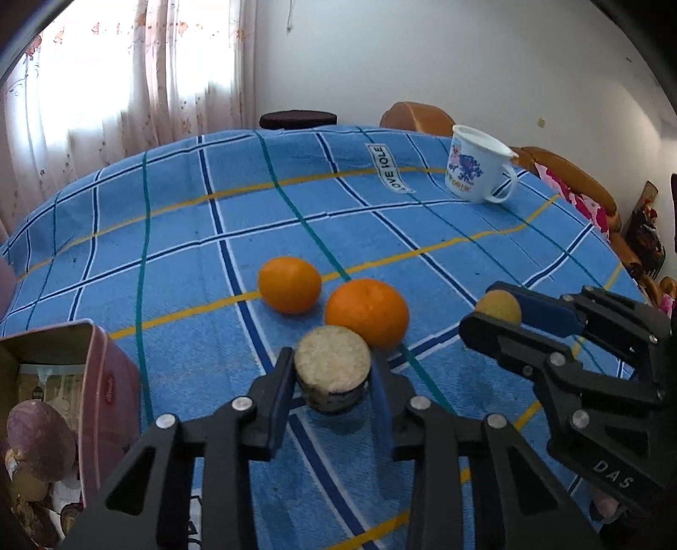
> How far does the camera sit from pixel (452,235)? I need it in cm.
About 24.4 cm.
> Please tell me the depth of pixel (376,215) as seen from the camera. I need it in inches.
About 10.1 in.
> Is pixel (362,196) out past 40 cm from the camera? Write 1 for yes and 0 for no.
0
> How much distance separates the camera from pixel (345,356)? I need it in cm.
About 11.0 cm.
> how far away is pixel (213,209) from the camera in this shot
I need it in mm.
About 244 mm.
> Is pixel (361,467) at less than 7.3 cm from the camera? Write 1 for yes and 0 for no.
0
